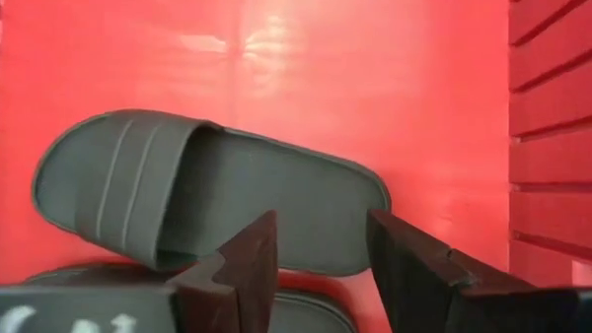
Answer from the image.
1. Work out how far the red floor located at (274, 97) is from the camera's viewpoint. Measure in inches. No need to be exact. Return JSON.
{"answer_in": 9}
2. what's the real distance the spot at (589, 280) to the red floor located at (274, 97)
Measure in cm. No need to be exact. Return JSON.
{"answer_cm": 21}
